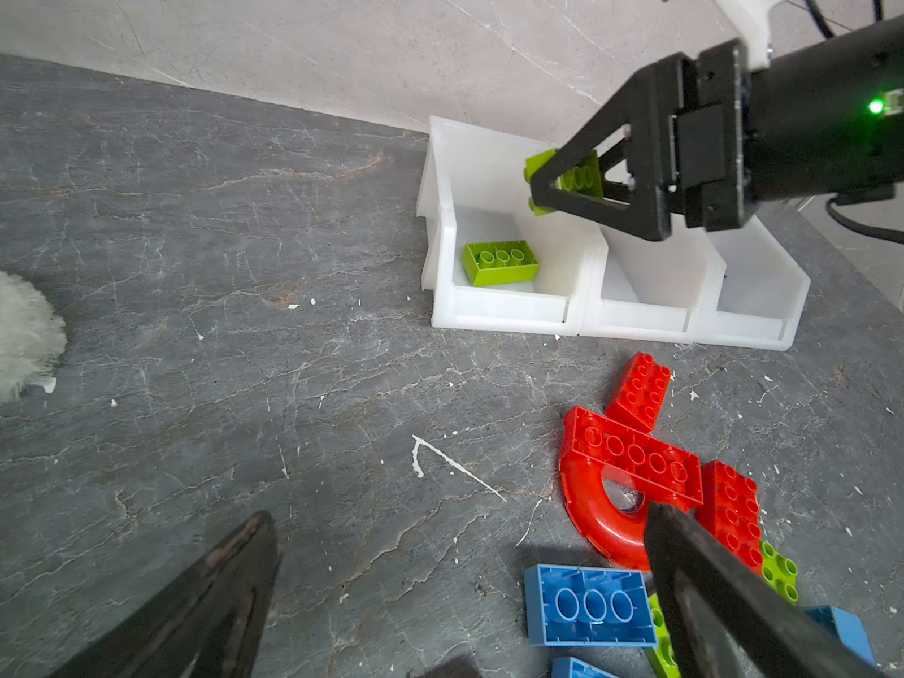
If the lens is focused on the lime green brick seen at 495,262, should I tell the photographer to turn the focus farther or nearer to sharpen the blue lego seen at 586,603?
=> nearer
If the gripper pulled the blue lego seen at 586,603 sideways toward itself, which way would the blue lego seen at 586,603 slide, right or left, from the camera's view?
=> left
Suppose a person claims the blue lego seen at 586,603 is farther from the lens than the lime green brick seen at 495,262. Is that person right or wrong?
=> wrong
